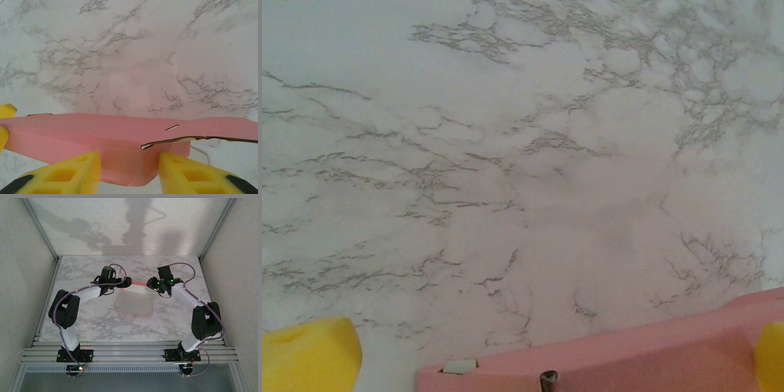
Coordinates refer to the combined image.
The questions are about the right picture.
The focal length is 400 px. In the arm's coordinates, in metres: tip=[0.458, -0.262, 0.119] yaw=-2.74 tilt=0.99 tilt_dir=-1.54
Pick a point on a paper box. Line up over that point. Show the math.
Paper box: at (655, 382)
Where the gripper would land: (449, 355)
Offset right in the image: about 0.014 m
Offset up in the image: about -0.009 m
Image right, in the arm's axes = (cos(yaw), sin(yaw)) = (cos(-2.74), sin(-2.74)) = (-0.920, -0.391)
Image up, in the arm's axes = (-sin(yaw), cos(yaw)) = (0.391, -0.920)
Move = offset right * image right + offset up * image up = 0.014 * (-0.920, -0.391) + (-0.009) * (0.391, -0.920) = (-0.016, 0.003) m
New position = tip + move = (0.458, -0.262) + (-0.016, 0.003) = (0.442, -0.259) m
Length of the move = sqrt((-0.016)^2 + 0.003^2) = 0.016 m
Lined up to begin with (within 0.02 m)? 0.016 < 0.02, so yes
